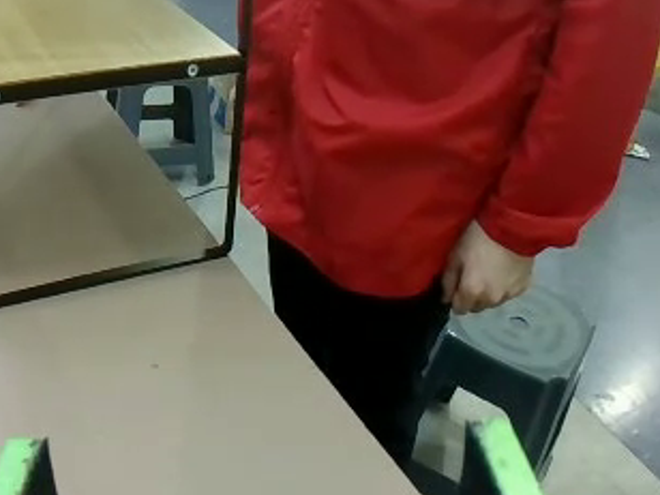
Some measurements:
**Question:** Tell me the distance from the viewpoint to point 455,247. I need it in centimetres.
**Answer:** approx. 65.7 cm

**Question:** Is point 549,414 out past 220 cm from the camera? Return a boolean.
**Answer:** false

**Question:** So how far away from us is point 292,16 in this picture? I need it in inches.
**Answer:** approx. 27.0 in

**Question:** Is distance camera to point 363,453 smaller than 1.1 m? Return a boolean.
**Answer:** true

